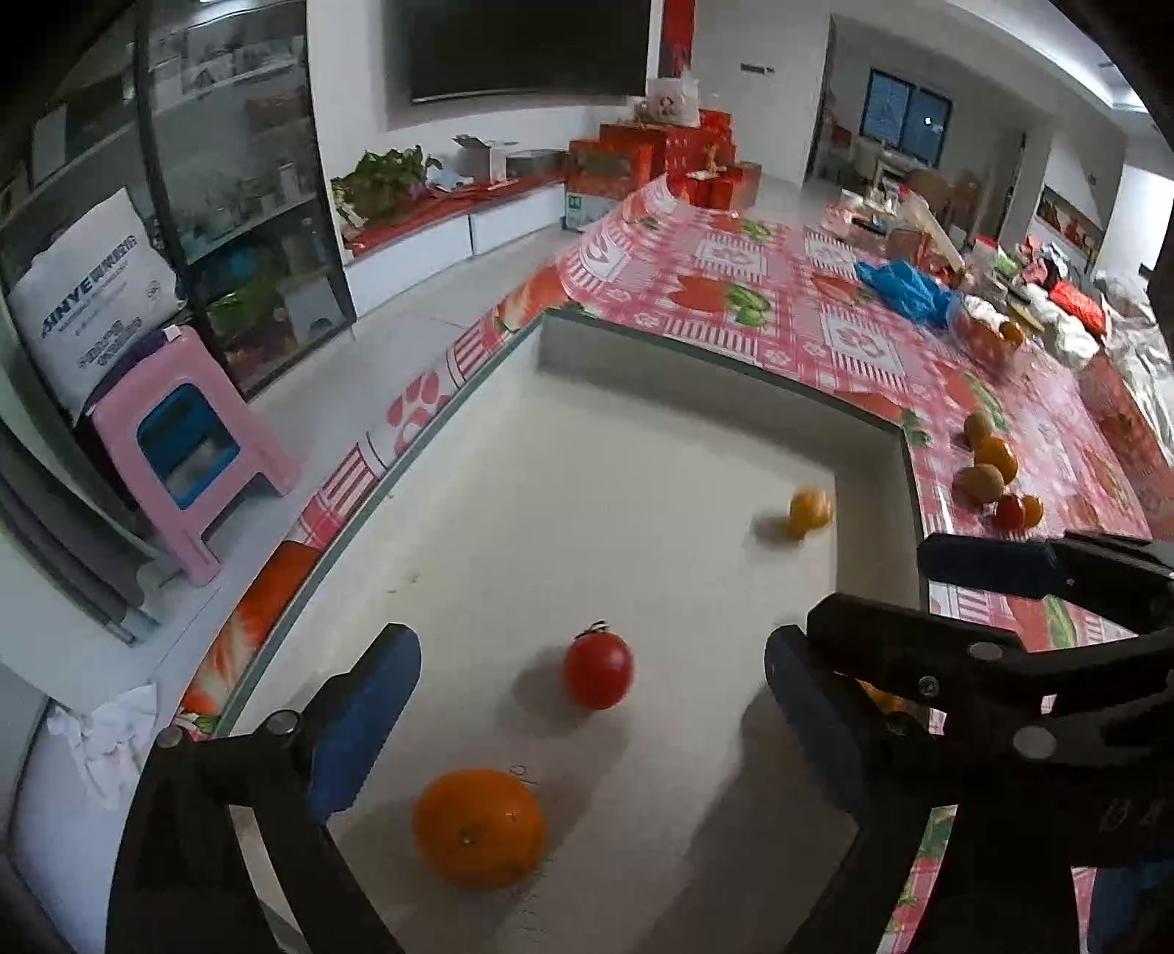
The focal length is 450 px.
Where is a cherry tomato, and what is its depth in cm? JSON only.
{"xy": [599, 670], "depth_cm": 13.1}
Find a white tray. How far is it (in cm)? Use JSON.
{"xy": [661, 456], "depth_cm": 21.9}
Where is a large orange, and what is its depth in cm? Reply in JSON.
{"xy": [478, 828], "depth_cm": 9.0}
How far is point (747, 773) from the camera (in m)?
0.129
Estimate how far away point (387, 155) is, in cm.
114.4
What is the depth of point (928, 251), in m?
0.729
